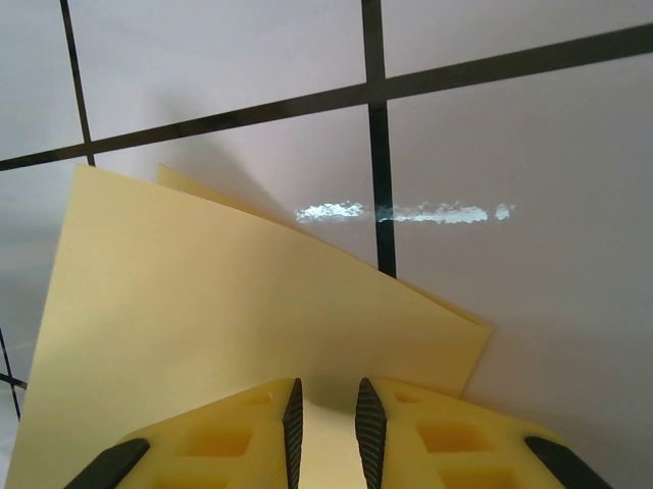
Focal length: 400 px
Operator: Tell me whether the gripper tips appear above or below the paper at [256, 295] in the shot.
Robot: below
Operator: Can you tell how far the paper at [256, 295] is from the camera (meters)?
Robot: 0.101 m
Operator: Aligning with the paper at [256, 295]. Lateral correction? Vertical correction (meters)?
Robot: 0.020 m left / 0.017 m up
